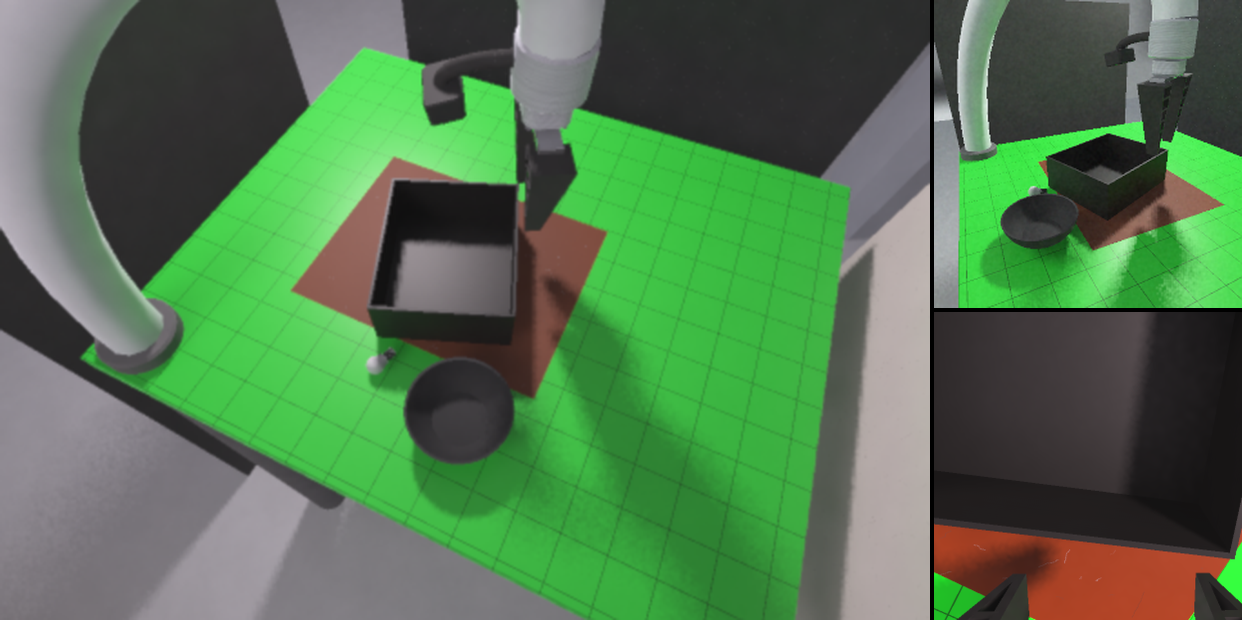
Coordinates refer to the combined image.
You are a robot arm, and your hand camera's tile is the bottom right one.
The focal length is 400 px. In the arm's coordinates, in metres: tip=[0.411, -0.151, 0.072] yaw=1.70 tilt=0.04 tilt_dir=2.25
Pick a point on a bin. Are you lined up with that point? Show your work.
Bin: at (1067, 354)
Spot straight below the gripper: (1111, 510)
Gap right in the picture ≈ -0.023 m
Gap up in the picture ≈ 0.091 m
Picture right, in the arm's axes = (cos(yaw), sin(yaw)) = (cos(1.70), sin(1.70)) = (-0.129, 0.992)
Picture up, in the arm's axes = (-sin(yaw), cos(yaw)) = (-0.992, -0.129)
Move = gap right * picture right + gap up * picture up = -0.023 * (-0.129, 0.992) + 0.091 * (-0.992, -0.129) = (-0.087, -0.035) m
Goal = tip + move = (0.411, -0.151) + (-0.087, -0.035) = (0.324, -0.186) m
Length of the move = sqrt((-0.087)^2 + (-0.035)^2) = 0.094 m
Lined up (within 0.02 m)? 0.094 >= 0.02, so no
